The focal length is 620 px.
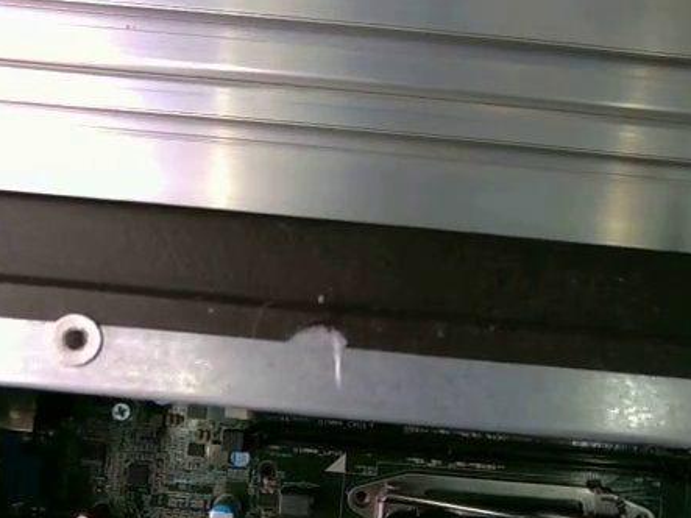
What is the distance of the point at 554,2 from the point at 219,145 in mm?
141

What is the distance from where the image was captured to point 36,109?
24.6cm

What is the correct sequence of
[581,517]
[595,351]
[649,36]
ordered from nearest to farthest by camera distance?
[595,351] < [581,517] < [649,36]

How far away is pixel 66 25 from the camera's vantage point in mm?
244

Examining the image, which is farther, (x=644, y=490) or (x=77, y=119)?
(x=77, y=119)

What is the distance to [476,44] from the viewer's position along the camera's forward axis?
0.779ft

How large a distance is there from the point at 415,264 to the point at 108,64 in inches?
8.82

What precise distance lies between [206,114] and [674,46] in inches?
7.18

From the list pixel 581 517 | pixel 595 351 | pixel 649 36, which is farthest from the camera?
pixel 649 36

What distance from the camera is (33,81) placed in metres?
0.245

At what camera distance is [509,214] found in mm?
241

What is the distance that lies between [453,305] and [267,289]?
0.057 feet

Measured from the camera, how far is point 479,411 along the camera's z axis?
2.27 inches

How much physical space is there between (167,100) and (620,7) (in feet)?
0.584

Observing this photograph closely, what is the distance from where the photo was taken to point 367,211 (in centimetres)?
24.4

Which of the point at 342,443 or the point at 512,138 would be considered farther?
the point at 512,138

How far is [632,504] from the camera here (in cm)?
19.9

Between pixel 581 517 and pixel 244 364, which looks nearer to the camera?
pixel 244 364

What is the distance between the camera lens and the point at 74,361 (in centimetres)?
5.9

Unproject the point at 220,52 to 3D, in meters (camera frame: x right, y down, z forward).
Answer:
(-0.048, -0.080, 0.242)

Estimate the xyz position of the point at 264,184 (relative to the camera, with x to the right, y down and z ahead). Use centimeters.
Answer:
(-3.2, -2.9, 24.6)

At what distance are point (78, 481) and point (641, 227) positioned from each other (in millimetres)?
225

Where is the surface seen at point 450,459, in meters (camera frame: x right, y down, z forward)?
(0.035, 0.067, 0.202)
